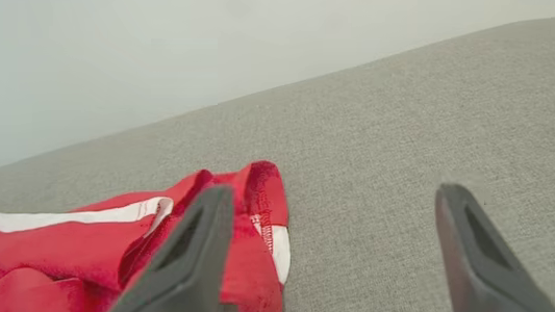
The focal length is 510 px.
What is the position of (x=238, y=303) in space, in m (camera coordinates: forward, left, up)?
(0.245, 0.018, -0.069)

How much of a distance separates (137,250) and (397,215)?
14.4 centimetres

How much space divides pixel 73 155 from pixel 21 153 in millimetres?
266

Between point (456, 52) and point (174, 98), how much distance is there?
0.38m

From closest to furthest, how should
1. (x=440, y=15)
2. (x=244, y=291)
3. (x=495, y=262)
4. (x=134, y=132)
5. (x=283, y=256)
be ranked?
1. (x=495, y=262)
2. (x=244, y=291)
3. (x=283, y=256)
4. (x=134, y=132)
5. (x=440, y=15)

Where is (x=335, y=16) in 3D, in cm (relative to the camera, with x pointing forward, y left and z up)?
(63.9, -7.3, 17.7)

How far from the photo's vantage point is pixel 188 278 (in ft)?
0.28

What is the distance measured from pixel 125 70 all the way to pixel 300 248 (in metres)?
0.45

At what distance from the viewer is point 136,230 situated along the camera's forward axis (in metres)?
0.28

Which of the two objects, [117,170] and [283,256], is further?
[117,170]

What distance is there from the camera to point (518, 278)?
8.4 cm

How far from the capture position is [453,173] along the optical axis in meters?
0.32

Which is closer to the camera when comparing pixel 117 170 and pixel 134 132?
pixel 117 170

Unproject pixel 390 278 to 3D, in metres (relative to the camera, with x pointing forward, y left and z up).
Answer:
(0.268, -0.060, -0.065)

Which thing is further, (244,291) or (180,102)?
(180,102)

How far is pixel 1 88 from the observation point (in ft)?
2.22

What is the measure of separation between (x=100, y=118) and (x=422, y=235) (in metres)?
0.53

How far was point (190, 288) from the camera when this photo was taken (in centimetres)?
8.6

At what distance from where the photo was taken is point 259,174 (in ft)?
1.09

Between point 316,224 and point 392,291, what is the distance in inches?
2.71

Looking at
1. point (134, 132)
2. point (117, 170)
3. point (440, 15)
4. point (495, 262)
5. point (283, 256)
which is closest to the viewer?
point (495, 262)

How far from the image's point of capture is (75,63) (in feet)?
2.17

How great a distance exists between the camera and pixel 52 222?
340 millimetres
